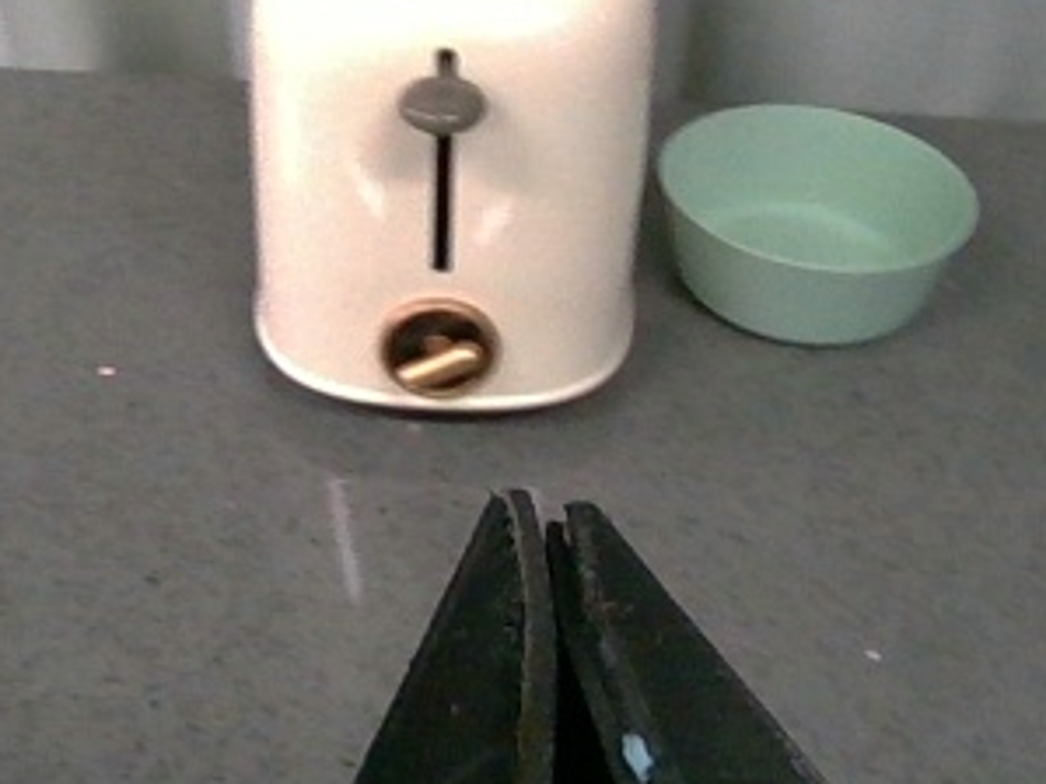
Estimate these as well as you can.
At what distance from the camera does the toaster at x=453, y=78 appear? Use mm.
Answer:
~397 millimeters
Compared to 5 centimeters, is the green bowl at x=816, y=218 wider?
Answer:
yes
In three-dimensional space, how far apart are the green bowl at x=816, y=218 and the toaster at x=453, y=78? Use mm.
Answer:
~258 millimeters
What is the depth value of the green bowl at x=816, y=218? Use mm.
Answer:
~595 millimeters
